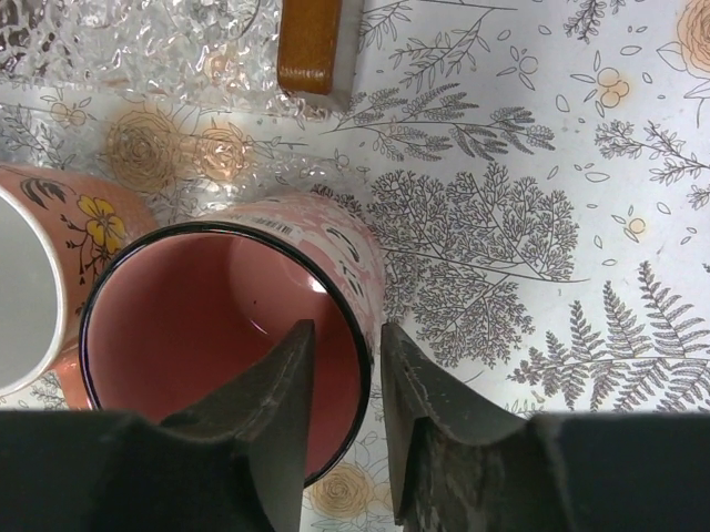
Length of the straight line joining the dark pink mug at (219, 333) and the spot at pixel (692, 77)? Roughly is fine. 25 cm.
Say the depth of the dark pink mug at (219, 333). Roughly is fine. 22 cm.
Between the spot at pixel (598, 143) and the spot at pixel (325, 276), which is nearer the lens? The spot at pixel (325, 276).
